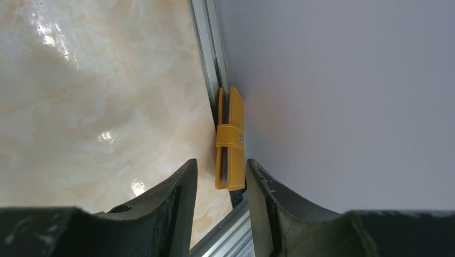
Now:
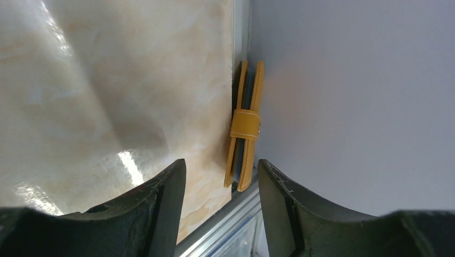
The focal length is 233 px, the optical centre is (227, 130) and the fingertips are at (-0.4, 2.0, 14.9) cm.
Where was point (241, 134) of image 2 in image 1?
[224, 143]
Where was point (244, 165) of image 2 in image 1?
[229, 169]
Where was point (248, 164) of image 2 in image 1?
[232, 168]
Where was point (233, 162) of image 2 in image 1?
[221, 169]
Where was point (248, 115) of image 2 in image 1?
[228, 128]
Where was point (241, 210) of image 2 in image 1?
[245, 223]
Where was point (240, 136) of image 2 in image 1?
[223, 145]
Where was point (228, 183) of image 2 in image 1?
[220, 186]
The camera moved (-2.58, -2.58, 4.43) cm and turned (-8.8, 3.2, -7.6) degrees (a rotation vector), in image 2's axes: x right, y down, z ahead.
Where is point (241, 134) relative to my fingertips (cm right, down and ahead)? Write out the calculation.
In image 1: (224, 143)
Lens distortion: small
With the camera's turn undone = (224, 143) rotated by (8.8, -3.2, 7.6) degrees = (212, 106)
Shift in x = 212 - 241 = -29 px
Pixels from centre = 212 - 227 = -15 px
Depth = (focal length * move right - pixels from centre * move ahead) / shift = (233 * (-2.58) - (-15) * 4.43) / (-29) = (-601.14 - (-66.45)) / (-29) = -534.69 / (-29) = 18.4 cm
Right of the camera = (x - centre x) * depth / focal length = (241 - 227) * 18.4 / 233 = 1.1 cm
Down from the camera = (y - centre y) * depth / focal length = (134 - 130) * 18.4 / 233 = 0.3 cm
Offset = (right, down, depth) - fingertips = (1.1, 0.3, 18.4) - (-0.4, 2.0, 14.9) = (1.5, -1.7, 3.5) cm
Between the fingers? no
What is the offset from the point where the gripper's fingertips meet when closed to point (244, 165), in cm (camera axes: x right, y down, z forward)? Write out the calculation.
In image 1: (229, 169)
Lens distortion: small
With the camera's turn undone = (229, 169) rotated by (8.8, -3.2, 7.6) degrees = (213, 132)
Shift in y = 132 - 165 = -33 px
Pixels from centre = 132 - 130 = 2 px
Depth = (focal length * move down - pixels from centre * move ahead) / shift = (233 * (-2.58) - 2 * 4.43) / (-33) = (-601.14 - 8.86) / (-33) = -610 / (-33) = 18.5 cm
Right of the camera = (x - centre x) * depth / focal length = (244 - 227) * 18.5 / 233 = 1.3 cm
Down from the camera = (y - centre y) * depth / focal length = (165 - 130) * 18.5 / 233 = 2.8 cm
Offset = (right, down, depth) - fingertips = (1.3, 2.8, 18.5) - (-0.4, 2.0, 14.9) = (1.7, 0.8, 3.6) cm
Between the fingers? no
